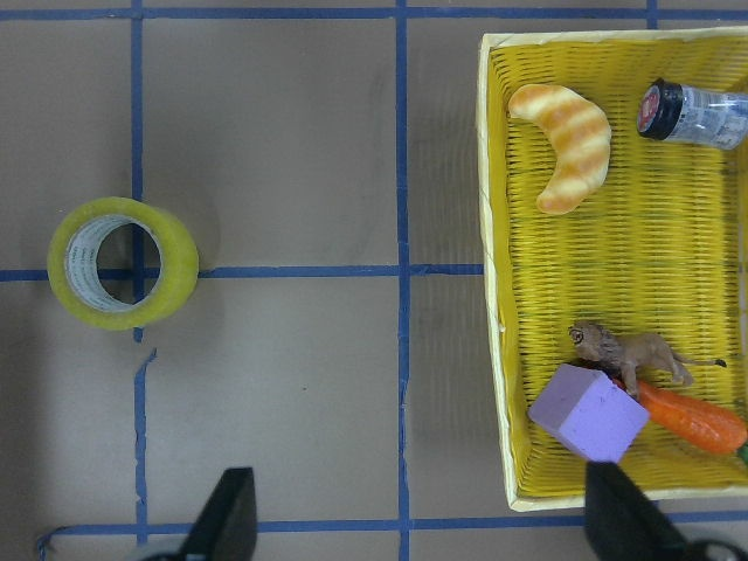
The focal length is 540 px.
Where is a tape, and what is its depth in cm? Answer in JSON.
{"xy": [87, 227], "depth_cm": 45.0}
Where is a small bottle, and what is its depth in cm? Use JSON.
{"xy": [676, 111], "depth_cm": 44.8}
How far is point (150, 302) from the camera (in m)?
0.447
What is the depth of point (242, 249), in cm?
49.6
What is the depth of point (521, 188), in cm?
49.3
